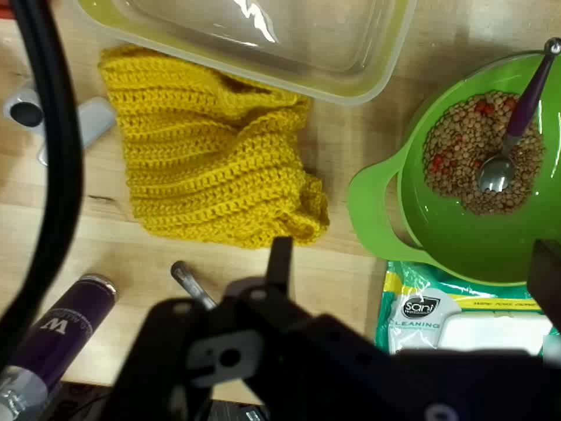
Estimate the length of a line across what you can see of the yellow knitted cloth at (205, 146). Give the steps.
Real size ≈ 15.6 cm
Endpoints: (125, 161), (299, 129)
Size in pixels = √((299 − 125)² + (161 − 129)²) = 177 px
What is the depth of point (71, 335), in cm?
39.2
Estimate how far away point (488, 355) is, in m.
0.096
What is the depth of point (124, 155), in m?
0.381
